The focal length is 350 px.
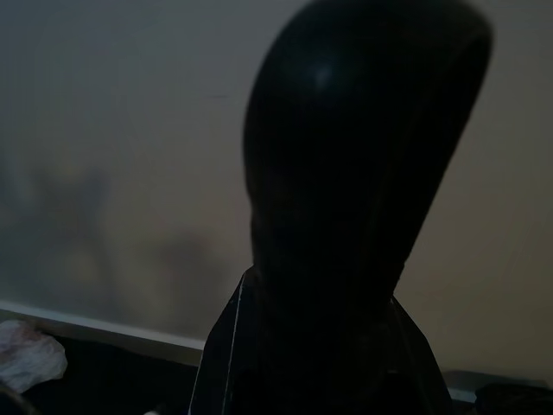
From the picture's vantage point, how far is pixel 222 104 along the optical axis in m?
0.273

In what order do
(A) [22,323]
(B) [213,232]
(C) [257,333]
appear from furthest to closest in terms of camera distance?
(A) [22,323] > (B) [213,232] > (C) [257,333]

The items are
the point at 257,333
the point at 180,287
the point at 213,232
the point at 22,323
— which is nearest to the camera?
the point at 257,333

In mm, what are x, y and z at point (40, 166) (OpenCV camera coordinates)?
(-245, -40, 363)

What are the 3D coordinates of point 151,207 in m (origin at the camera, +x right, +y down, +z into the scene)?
(-0.132, 0.003, 0.375)

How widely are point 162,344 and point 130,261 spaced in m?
0.231

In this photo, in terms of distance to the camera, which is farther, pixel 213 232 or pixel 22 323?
pixel 22 323

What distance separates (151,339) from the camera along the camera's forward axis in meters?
0.614

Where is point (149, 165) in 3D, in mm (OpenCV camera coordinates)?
(-120, -37, 334)

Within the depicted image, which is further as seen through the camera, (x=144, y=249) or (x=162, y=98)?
(x=144, y=249)

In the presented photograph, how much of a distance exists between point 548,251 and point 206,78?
1.095 feet

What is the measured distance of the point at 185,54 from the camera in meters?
0.251

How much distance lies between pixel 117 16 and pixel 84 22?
0.028m

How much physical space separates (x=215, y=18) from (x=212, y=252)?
256 mm

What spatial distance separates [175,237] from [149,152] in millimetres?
119

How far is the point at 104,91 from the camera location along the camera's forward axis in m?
0.286

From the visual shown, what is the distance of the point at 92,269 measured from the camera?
49.4 centimetres

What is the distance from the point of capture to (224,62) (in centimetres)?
25.0

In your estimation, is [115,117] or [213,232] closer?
[115,117]

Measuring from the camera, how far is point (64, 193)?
387mm

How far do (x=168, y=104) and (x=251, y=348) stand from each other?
0.834 feet

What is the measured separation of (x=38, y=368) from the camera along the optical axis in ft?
1.997

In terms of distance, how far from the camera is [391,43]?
5.9 centimetres
